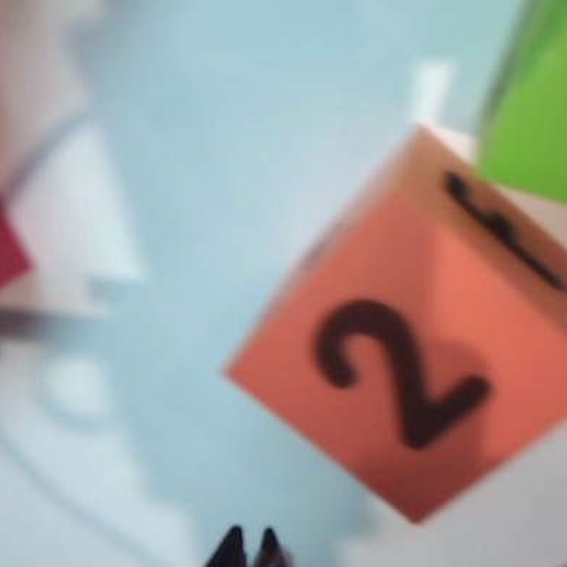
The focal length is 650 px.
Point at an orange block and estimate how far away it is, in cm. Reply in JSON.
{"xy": [434, 336], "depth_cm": 11.1}
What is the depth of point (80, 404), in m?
0.203
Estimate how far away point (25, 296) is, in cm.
19.0
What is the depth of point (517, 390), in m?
0.111
